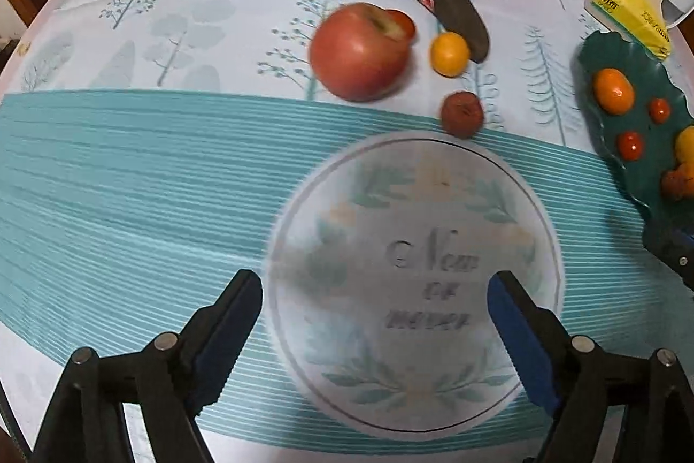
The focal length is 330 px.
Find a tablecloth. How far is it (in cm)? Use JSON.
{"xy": [106, 173], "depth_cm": 18.5}
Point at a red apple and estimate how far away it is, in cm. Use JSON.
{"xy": [360, 53], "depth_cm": 18.0}
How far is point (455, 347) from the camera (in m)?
0.180
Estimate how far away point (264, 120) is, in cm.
21.2
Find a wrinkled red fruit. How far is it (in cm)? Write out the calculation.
Position in the image: (461, 114)
Edge pixels: (457, 91), (465, 138)
Span in the image = sqrt((465 - 457)^2 + (138 - 91)^2) = 48 px
Physical span ≈ 3.2 cm
Depth = focal length * physical span / span in the image = 330 * 3.2 / 48 = 22.0 cm
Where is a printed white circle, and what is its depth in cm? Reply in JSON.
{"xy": [416, 280], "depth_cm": 19.1}
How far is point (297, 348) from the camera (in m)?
0.170
